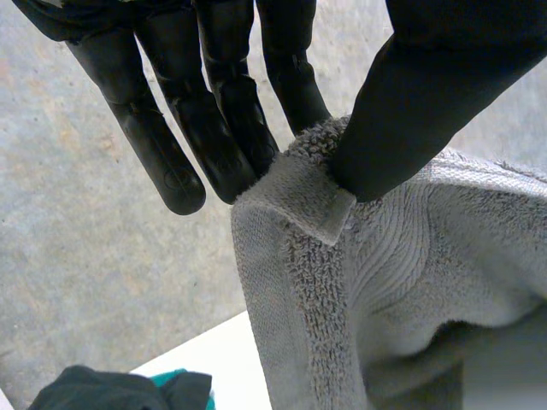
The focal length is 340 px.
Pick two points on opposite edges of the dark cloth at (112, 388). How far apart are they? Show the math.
True size ~ 21.9 cm
Edges: (44, 388), (210, 388)
Apparent size = 210 - 44 = 166 px
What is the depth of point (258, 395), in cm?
46.5
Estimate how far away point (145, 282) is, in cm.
63.9
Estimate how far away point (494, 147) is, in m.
0.902
